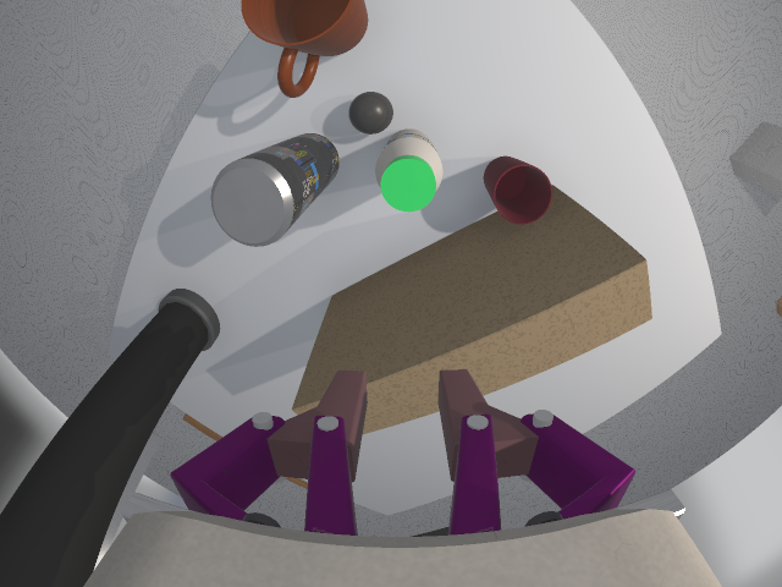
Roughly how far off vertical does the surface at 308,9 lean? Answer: 89 deg.
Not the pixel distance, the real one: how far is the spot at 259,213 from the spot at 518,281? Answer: 0.160 m.
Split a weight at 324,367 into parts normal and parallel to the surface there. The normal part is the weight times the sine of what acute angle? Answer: 0 deg.
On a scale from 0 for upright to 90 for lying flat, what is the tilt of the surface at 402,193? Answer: 90 deg.
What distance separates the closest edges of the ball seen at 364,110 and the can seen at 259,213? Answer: 0.026 m.
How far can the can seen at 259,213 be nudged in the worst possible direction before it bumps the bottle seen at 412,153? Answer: 0.040 m.
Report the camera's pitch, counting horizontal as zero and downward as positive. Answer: 57 deg.
